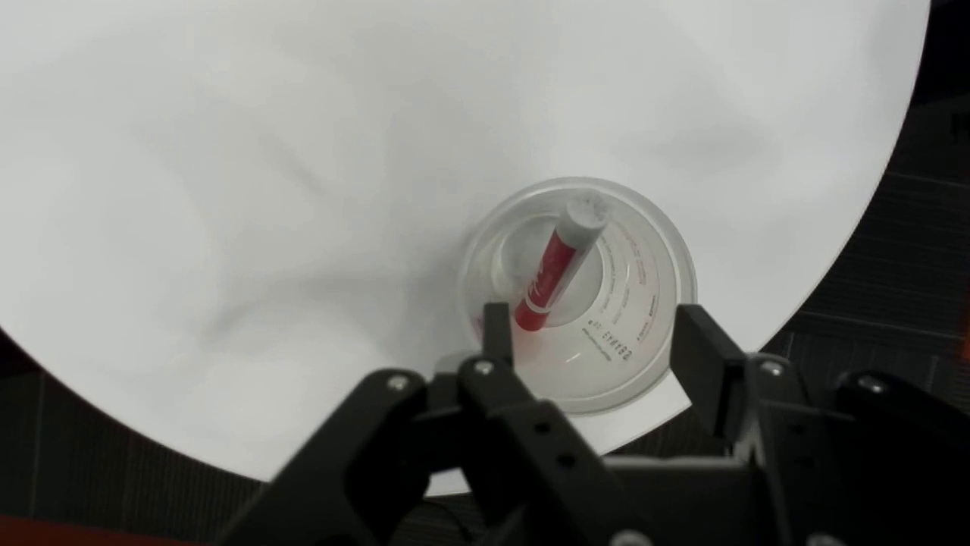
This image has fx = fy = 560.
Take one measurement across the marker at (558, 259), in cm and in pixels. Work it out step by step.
Physical size: about 1.6 cm
Endpoints: (544, 251), (577, 270)
Apparent size = sqrt((577 - 544)^2 + (270 - 251)^2) = 38 px
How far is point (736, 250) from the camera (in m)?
0.324
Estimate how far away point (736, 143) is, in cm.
31.6
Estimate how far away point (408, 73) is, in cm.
31.0
